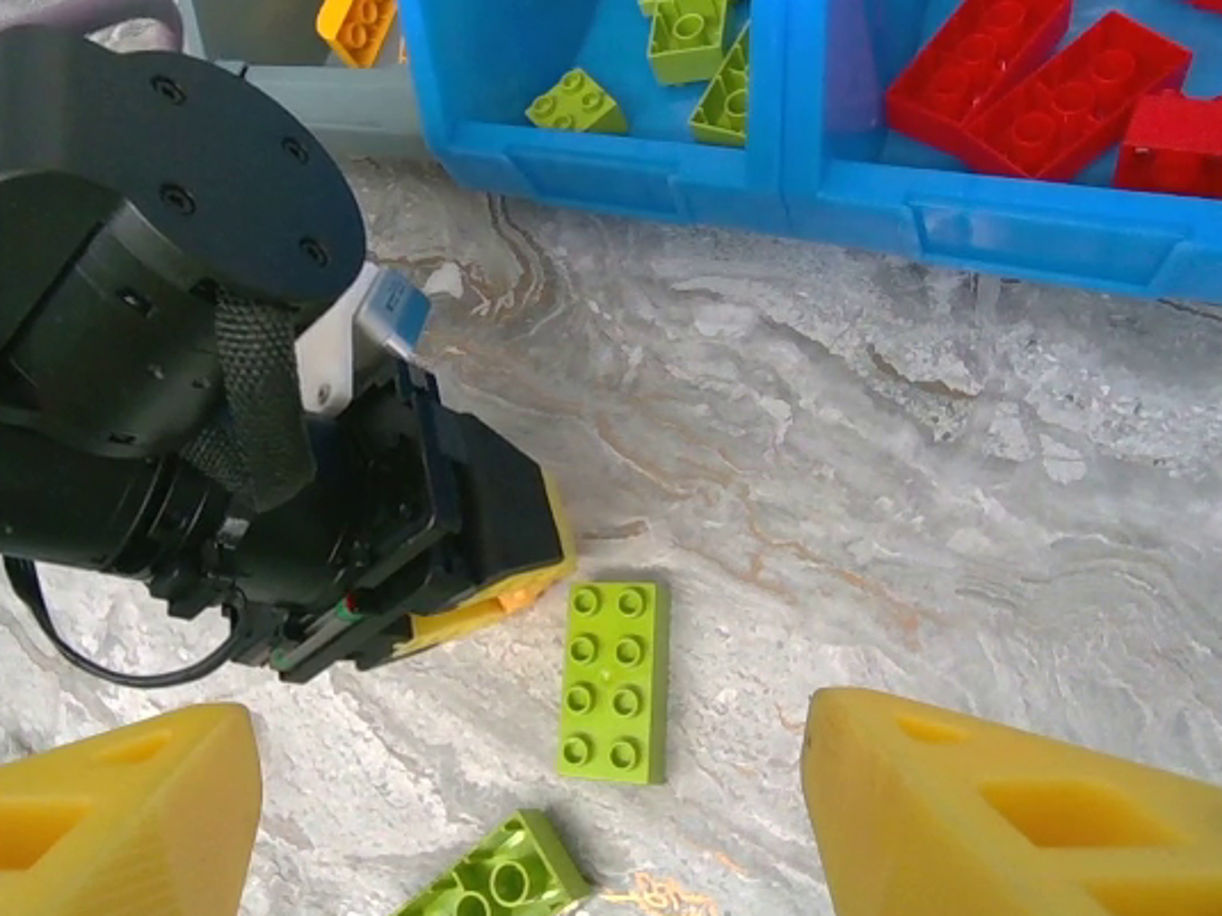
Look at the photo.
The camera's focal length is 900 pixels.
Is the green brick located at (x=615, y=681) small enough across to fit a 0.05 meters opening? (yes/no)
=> yes
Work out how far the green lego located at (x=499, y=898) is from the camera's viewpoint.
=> 27.9 centimeters from the camera.
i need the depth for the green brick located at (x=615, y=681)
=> That's 29.4 centimeters.
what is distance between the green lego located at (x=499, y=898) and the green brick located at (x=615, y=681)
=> Around 7.6 centimeters.
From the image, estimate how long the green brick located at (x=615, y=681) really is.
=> I'd put the green brick located at (x=615, y=681) at 6.2 centimeters.
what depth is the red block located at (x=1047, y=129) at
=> Approximately 30.1 centimeters.
